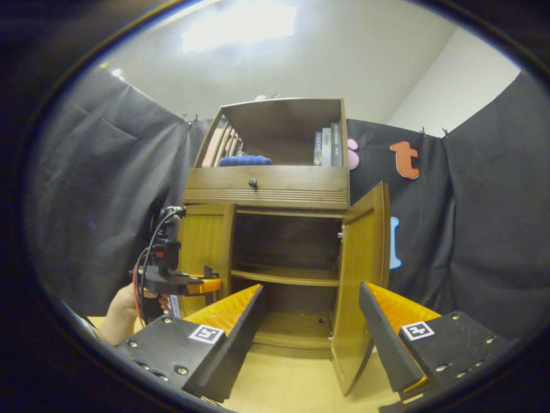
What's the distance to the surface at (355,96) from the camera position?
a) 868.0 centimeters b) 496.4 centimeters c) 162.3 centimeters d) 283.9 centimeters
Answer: c)
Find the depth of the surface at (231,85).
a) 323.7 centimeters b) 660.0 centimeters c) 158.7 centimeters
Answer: c)
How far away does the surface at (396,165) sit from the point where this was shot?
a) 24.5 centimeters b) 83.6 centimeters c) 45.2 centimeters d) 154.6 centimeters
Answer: b)
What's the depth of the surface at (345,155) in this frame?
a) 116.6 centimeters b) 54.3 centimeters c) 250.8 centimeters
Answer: b)
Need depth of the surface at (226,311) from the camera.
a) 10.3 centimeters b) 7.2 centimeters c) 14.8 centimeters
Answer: a)
